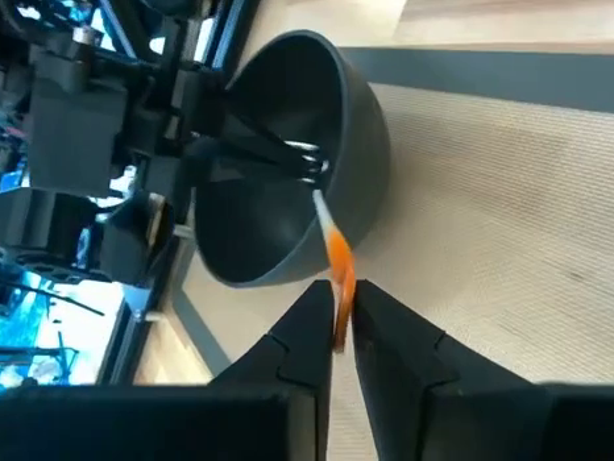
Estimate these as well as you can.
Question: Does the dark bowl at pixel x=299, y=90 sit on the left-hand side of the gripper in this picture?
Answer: Yes.

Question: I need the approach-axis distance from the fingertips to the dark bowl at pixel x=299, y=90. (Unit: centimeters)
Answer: 20.1 centimeters.

